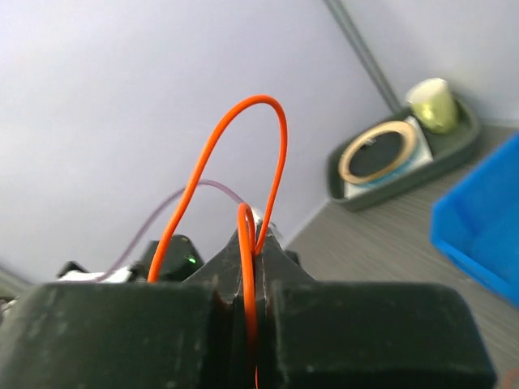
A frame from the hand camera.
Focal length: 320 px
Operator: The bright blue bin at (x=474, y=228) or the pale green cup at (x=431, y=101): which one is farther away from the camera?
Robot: I think the pale green cup.
